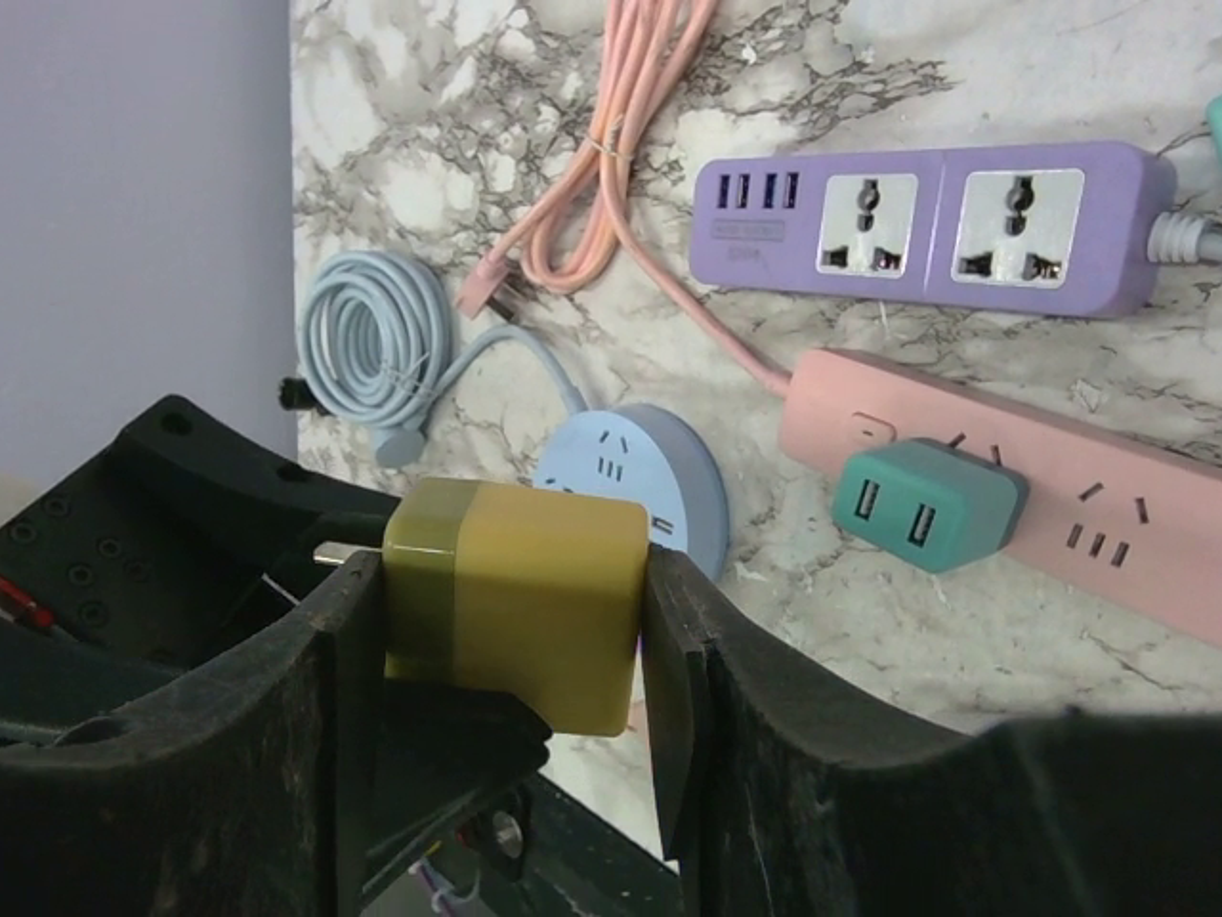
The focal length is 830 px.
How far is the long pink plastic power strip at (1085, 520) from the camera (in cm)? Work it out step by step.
Physical size ≈ 4.5 cm
Edge pixels: (1061, 577), (1122, 437)
Size in the image = sqrt((1122 - 1061)^2 + (577 - 437)^2) = 153 px
Depth = focal length * physical size / size in the image = 830 * 4.5 / 153 = 24.4 cm
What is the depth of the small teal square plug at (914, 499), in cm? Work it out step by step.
Physical size ≈ 5.2 cm
Edge pixels: (844, 473), (1009, 536)
Size in the image = sqrt((1009 - 844)^2 + (536 - 473)^2) = 177 px
Depth = focal length * physical size / size in the image = 830 * 5.2 / 177 = 24.4 cm
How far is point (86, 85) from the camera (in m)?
0.616
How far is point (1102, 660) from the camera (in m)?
0.270
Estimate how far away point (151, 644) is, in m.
0.186
